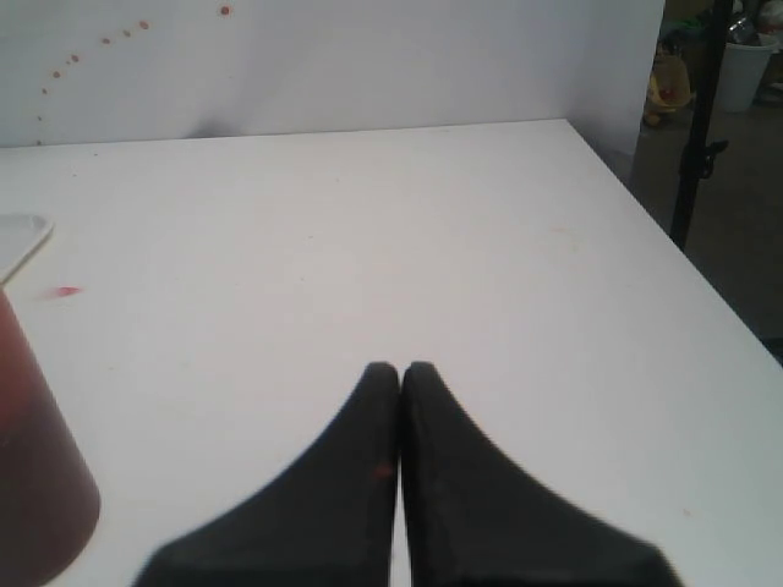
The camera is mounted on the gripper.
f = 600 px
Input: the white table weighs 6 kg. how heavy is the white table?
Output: 6 kg
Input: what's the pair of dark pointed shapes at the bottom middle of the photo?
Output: those look like the gripper's own two fingers.
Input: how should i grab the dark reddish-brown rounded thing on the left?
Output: open the jaws wide, come in around its sides and squeeze gently so it doesn't tip or get crushed.
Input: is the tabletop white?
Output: yes, it's white
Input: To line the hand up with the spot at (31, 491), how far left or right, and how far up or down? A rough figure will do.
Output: left: 149 mm, down: 100 mm
